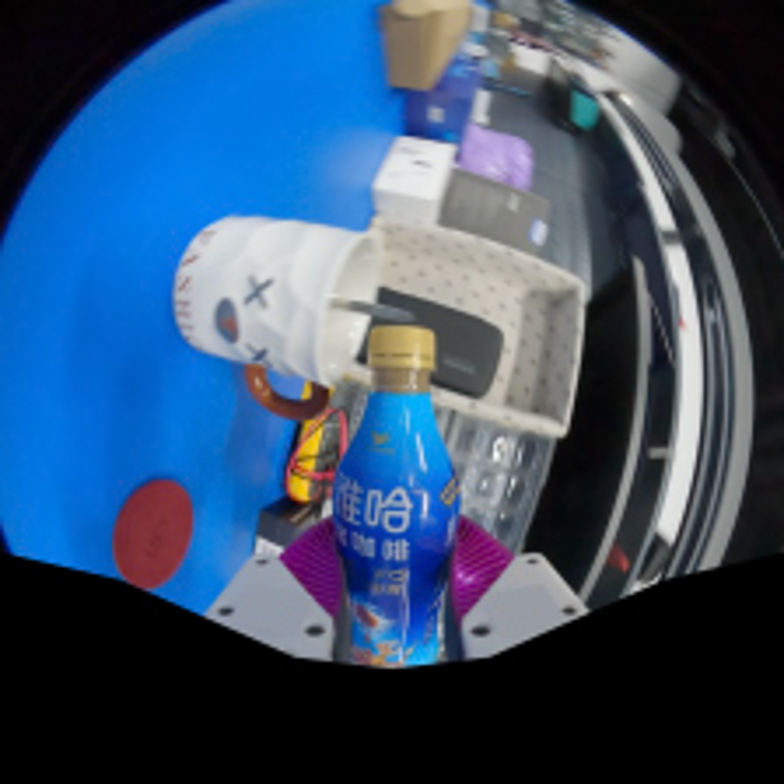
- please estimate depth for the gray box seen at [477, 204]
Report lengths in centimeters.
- 45.1 cm
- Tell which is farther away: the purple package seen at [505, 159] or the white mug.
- the purple package
